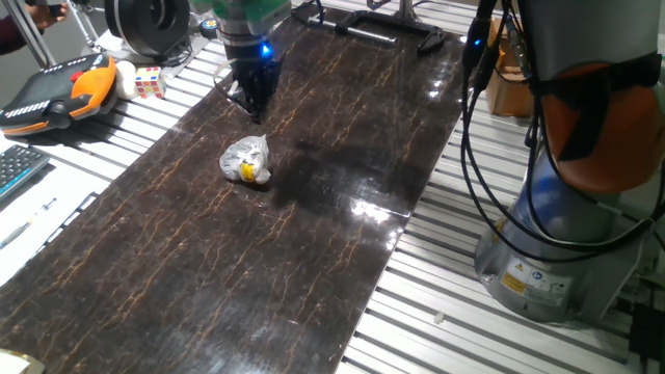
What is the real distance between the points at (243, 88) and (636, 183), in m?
0.578
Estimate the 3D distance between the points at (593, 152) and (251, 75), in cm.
53.0
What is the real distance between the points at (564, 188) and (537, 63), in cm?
13.8
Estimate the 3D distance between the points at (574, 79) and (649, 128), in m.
0.084
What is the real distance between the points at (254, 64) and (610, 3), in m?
0.501
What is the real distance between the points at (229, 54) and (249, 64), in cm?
3.8
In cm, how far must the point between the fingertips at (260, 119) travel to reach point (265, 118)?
1.1
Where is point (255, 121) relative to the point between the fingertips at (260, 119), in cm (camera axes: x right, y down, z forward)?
-0.7, 0.5, -1.9
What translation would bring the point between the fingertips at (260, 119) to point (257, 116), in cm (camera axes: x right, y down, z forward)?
-0.2, -0.2, -2.4
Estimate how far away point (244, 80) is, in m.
0.787
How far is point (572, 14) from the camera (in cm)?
44.9
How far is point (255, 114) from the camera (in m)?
0.857
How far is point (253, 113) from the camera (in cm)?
85.8
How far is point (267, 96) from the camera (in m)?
0.855
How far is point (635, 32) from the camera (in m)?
0.435
